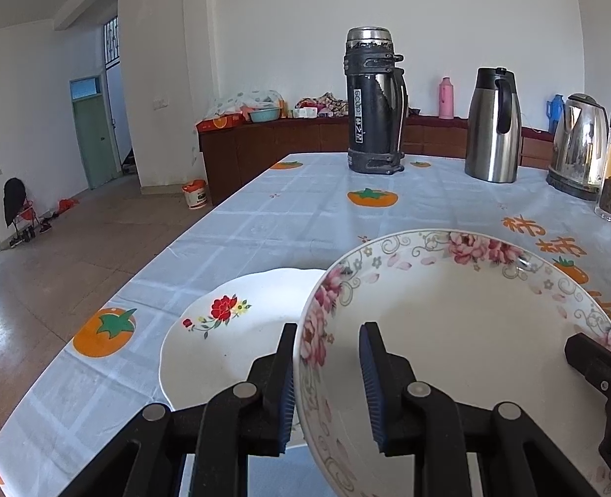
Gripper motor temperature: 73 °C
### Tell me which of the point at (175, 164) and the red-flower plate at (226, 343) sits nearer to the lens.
red-flower plate at (226, 343)

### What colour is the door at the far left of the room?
The door is a greyish green.

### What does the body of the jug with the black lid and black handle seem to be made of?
Shiny metal, likely steel

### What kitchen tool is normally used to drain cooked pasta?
A colander

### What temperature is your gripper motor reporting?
Your gripper motor is reporting 73 °C.

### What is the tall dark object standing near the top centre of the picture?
It is a large thermos flask with a handle.

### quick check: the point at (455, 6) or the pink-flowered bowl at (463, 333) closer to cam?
pink-flowered bowl at (463, 333)

